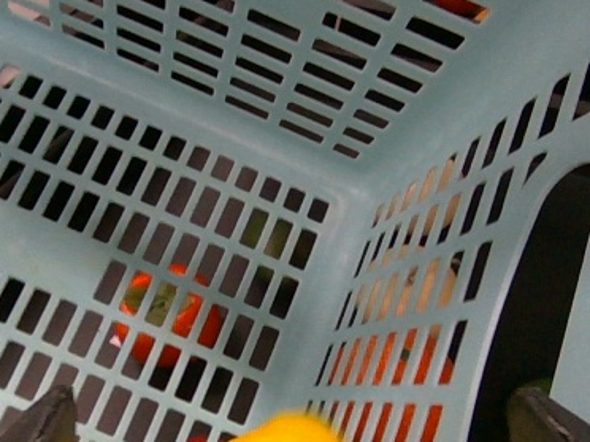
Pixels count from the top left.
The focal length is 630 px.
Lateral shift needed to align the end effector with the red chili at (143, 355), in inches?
left 2.2
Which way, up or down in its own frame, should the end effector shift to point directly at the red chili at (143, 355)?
down
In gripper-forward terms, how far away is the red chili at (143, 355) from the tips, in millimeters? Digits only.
184
